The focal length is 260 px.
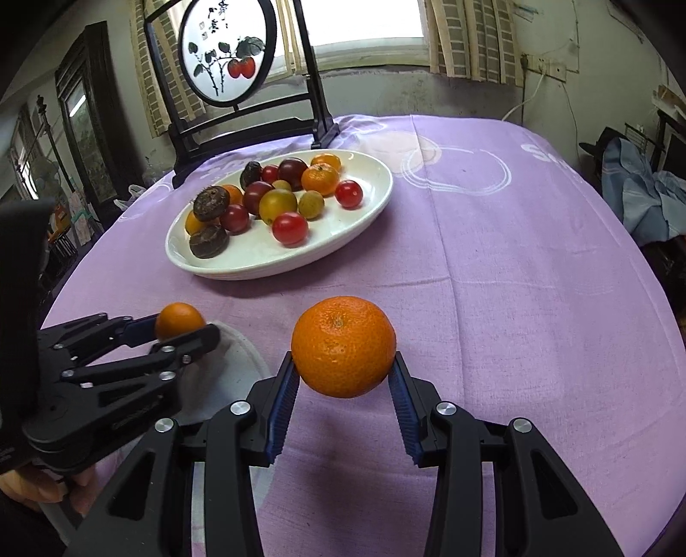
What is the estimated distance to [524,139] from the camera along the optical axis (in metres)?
0.347

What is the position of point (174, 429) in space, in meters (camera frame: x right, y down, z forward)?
(-0.053, 0.043, 0.061)

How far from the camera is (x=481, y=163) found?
0.298m

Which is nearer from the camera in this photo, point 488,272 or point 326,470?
point 326,470

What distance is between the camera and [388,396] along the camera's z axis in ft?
0.468

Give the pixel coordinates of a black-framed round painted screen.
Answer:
(227, 51)

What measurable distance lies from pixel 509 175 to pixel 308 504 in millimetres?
389

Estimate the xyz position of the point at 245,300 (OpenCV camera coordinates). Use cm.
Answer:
(-8.2, 0.8, 20.8)

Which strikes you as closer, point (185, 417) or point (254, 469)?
point (254, 469)

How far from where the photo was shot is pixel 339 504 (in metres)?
0.104

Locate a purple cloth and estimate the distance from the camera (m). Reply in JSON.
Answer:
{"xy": [514, 256], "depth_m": 0.190}

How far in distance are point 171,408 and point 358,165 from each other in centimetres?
31.3

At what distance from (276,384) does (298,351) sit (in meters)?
0.018

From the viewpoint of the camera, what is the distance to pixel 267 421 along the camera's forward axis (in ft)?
0.242

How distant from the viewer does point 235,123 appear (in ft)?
3.215

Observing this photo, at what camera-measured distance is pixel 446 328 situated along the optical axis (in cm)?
16.5

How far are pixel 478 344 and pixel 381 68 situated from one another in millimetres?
1063

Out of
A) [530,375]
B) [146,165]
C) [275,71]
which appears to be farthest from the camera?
[146,165]

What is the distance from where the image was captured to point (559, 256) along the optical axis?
18.0cm

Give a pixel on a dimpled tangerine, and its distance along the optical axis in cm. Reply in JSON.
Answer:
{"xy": [343, 346], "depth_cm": 10.0}
